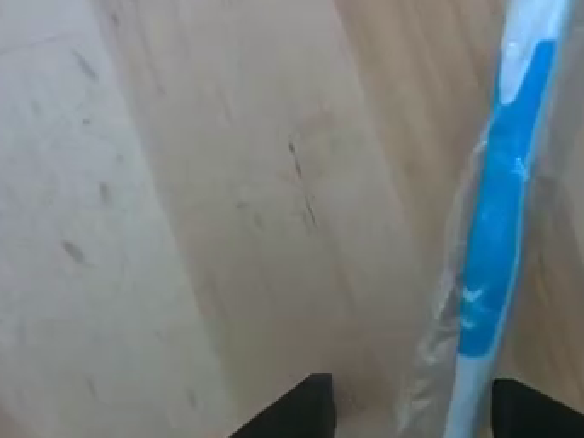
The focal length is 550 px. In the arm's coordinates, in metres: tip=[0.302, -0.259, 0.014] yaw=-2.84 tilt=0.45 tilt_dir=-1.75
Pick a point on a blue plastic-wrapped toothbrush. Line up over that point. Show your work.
Blue plastic-wrapped toothbrush: at (486, 283)
Where the gripper would land: (410, 397)
Error right in the image ≈ 0.013 m
Error up in the image ≈ 0.023 m
Image right, in the arm's axes = (cos(yaw), sin(yaw)) = (cos(-2.84), sin(-2.84)) = (-0.955, -0.297)
Image up, in the arm's axes = (-sin(yaw), cos(yaw)) = (0.297, -0.955)
Move = error right * image right + error up * image up = 0.013 * (-0.955, -0.297) + 0.023 * (0.297, -0.955) = (-0.006, -0.026) m
Target = tip + move = (0.302, -0.259) + (-0.006, -0.026) = (0.296, -0.285) m
Length of the move = sqrt((-0.006)^2 + (-0.026)^2) = 0.027 m
Lined up before the move (within 0.02 m)? 0.027 >= 0.02, so no
